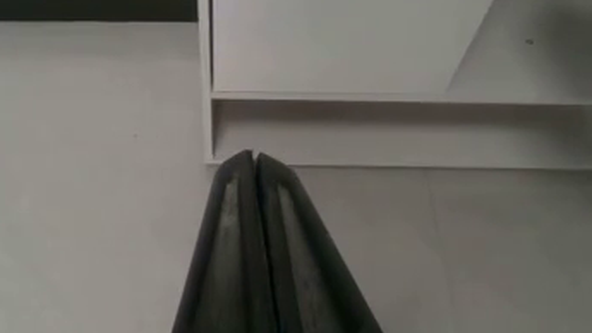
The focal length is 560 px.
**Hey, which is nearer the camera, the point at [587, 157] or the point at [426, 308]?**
Closer: the point at [426, 308]

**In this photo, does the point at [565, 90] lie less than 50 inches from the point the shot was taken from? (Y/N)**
Y

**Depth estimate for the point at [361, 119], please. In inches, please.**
The camera is 31.2 inches from the point at [361, 119].

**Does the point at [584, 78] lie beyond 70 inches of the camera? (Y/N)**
N

